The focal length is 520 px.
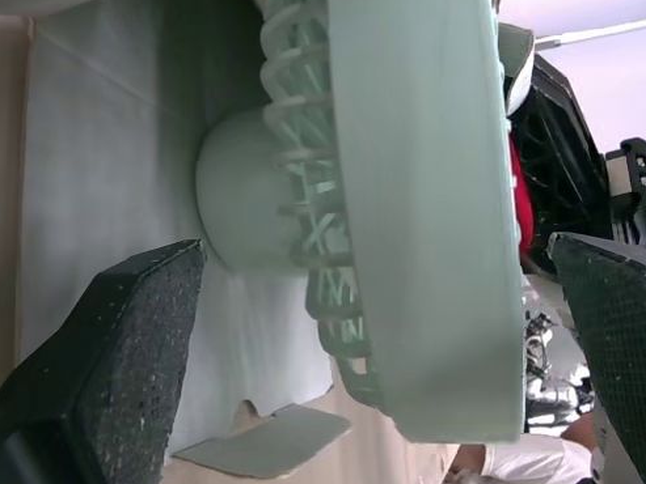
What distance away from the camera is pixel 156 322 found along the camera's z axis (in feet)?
0.259

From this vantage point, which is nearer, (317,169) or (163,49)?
(317,169)

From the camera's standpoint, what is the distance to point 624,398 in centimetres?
7.6

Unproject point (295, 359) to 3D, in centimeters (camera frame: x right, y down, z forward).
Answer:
(-0.9, 4.1, 18.4)

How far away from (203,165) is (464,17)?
0.275ft

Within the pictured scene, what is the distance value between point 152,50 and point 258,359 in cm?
9.0

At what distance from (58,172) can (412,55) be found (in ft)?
0.212

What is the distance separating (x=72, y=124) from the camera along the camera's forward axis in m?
0.097

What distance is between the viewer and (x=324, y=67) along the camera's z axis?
80mm

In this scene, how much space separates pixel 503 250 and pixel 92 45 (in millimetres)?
88

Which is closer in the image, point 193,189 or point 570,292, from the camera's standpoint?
point 570,292

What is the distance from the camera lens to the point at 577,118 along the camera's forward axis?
0.165 m

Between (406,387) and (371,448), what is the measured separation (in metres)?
0.190

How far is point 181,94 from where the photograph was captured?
132 millimetres

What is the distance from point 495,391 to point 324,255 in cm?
3.6

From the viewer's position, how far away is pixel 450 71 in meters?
0.072

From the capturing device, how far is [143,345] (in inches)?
2.90

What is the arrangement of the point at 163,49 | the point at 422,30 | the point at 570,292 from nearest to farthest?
the point at 422,30, the point at 570,292, the point at 163,49

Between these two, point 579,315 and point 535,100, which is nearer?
point 579,315

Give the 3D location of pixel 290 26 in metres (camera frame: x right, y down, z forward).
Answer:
(-0.005, -0.036, 0.084)

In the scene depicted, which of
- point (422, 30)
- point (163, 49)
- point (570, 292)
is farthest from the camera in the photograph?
point (163, 49)

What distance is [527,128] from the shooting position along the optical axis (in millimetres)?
160

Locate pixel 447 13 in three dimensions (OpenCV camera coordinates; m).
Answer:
(0.018, -0.033, 0.071)
